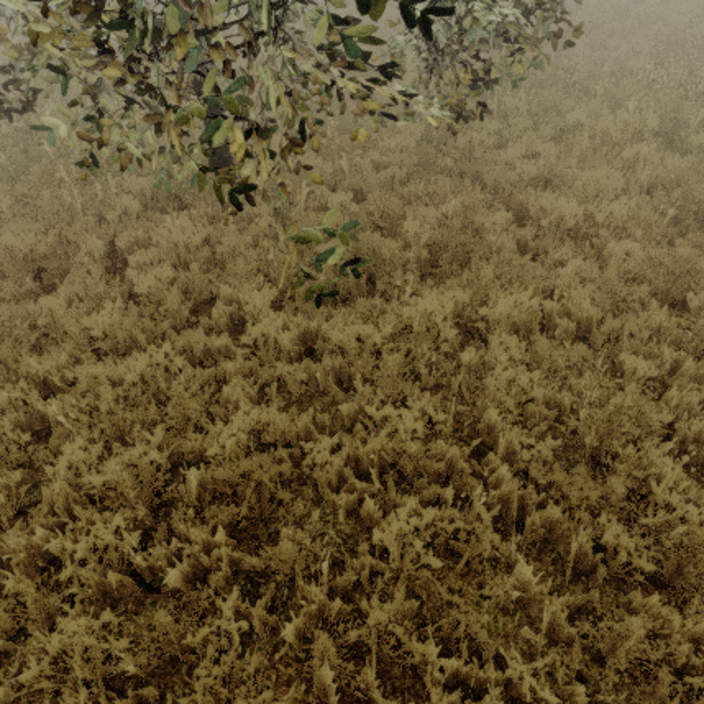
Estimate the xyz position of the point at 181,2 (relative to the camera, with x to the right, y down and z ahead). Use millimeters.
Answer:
(-730, -1473, 2250)

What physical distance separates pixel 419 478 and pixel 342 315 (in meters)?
1.94

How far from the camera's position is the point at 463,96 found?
20.8 feet

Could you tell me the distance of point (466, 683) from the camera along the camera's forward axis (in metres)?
3.28

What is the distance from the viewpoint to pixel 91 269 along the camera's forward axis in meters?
6.58

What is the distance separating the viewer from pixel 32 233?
22.1 feet

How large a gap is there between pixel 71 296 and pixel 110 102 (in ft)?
8.06

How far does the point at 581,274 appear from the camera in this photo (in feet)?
21.1

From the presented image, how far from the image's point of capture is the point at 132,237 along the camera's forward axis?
742 cm

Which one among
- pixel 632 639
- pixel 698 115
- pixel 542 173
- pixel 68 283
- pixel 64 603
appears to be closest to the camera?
pixel 632 639

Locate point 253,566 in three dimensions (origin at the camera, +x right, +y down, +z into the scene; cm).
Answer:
(-74, 160, 380)

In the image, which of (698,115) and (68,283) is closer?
(68,283)

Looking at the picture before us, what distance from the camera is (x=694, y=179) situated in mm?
7221

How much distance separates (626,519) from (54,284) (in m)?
7.08

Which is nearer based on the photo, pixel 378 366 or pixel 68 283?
pixel 378 366

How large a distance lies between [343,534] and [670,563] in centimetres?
228

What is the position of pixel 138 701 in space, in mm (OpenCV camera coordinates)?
(-1352, 2209, 3147)

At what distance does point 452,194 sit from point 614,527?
5294mm

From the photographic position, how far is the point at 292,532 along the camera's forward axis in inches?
148

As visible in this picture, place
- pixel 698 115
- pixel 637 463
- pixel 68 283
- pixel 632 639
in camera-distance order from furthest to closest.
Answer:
pixel 698 115, pixel 68 283, pixel 637 463, pixel 632 639

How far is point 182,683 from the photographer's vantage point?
3249mm

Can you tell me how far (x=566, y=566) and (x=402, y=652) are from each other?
138 centimetres

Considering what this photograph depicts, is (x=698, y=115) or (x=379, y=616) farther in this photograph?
(x=698, y=115)
